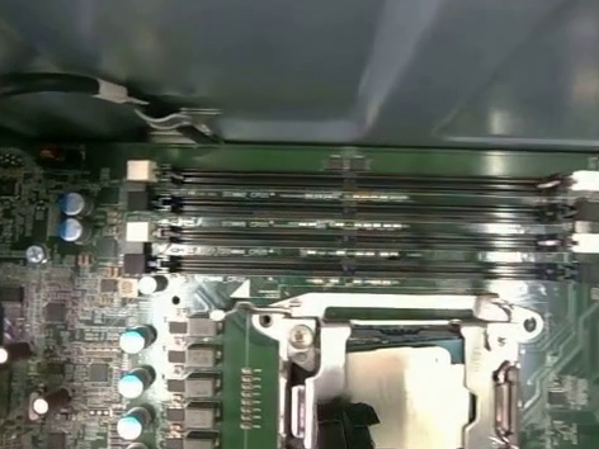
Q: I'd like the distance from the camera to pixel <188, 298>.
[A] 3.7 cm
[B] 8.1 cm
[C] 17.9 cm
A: C
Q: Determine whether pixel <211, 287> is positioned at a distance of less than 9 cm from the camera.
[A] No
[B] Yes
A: A
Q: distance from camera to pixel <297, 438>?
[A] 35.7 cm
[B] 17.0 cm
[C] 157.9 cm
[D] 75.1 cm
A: B
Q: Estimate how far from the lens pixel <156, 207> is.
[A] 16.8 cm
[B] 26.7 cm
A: A
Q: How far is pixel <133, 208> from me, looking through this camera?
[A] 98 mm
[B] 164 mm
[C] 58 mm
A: B
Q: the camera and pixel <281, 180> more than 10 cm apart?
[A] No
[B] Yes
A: B
